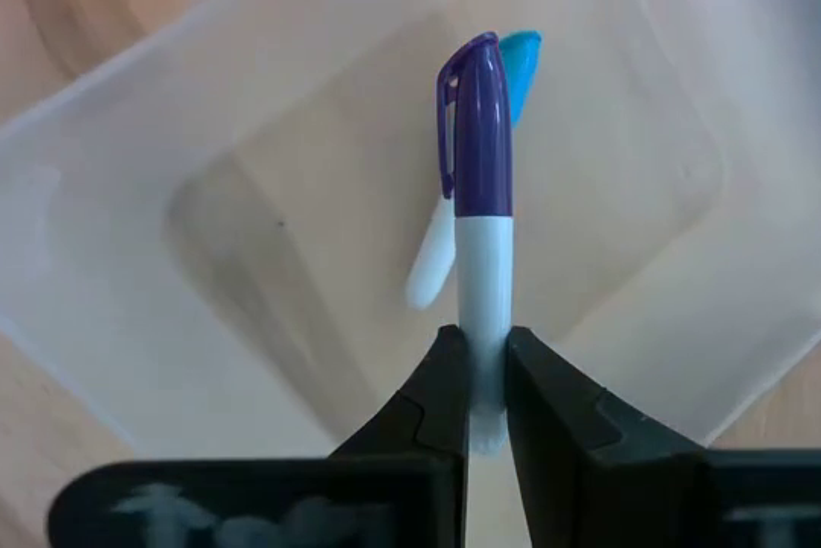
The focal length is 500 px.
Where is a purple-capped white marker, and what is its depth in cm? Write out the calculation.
Location: (472, 84)
Opposite edges: (457, 244), (513, 242)
Size in the image = √((513 − 457)² + (244 − 242)²) = 56 px
Physical size ≈ 1.2 cm
Depth = focal length × physical size ÷ size in the image = 500 × 1.2 ÷ 56 = 10.7 cm
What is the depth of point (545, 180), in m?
0.16
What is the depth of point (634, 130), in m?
0.17
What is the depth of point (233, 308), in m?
0.14
